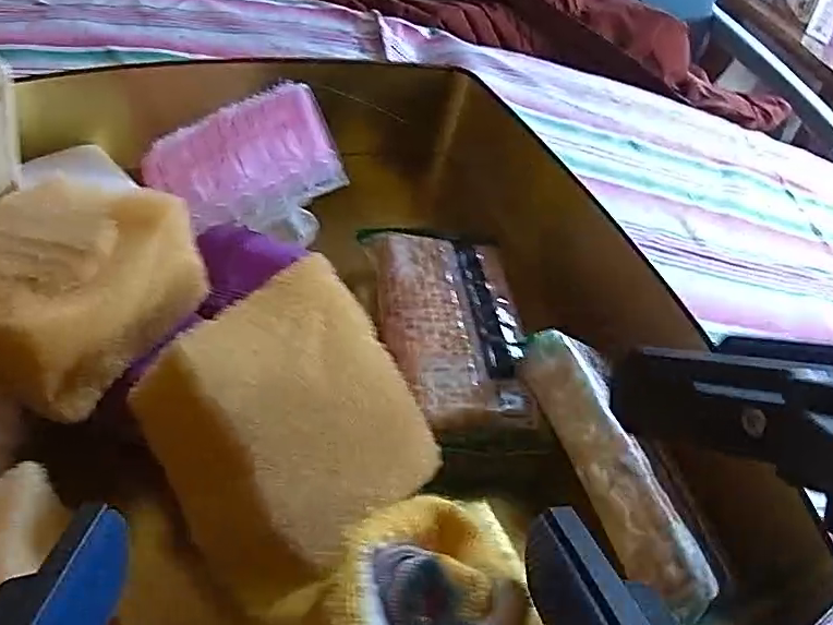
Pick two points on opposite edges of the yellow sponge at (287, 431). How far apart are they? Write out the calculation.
Real span ≈ 6.2 cm
Edges: (178, 499), (395, 366)
Span in pixels = √((395 − 178)² + (499 − 366)²) = 255 px
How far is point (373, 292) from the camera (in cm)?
25.8
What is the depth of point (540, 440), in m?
0.201
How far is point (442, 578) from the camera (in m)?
0.115
